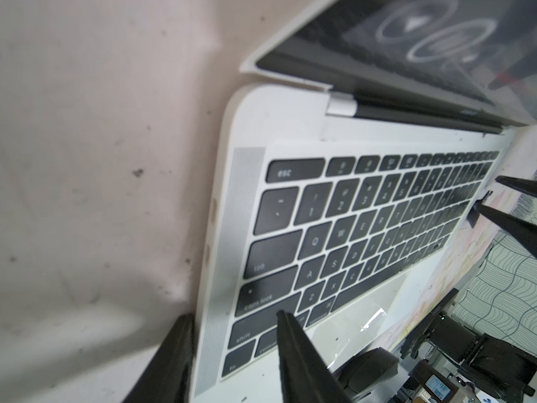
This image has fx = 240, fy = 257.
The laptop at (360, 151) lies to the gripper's right.
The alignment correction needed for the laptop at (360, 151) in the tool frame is 47mm right and 60mm up.
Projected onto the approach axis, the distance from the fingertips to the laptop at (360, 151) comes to 24mm.
